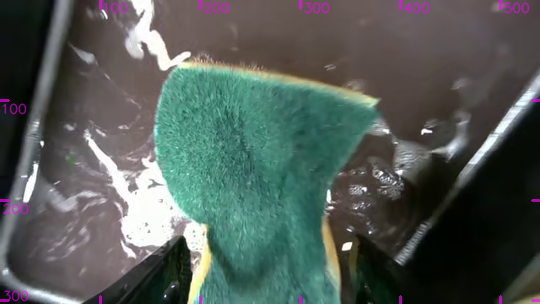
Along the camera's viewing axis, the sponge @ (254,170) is 8.5 centimetres out.
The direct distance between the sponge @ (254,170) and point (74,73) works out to 7.9 centimetres.
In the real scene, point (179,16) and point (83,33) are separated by 3.5 centimetres, point to point.
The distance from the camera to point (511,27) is 10.1 centimetres.
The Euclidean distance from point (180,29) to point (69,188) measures 8.2 centimetres.
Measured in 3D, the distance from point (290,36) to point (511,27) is 8.3 centimetres.
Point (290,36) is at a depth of 10.0 centimetres.
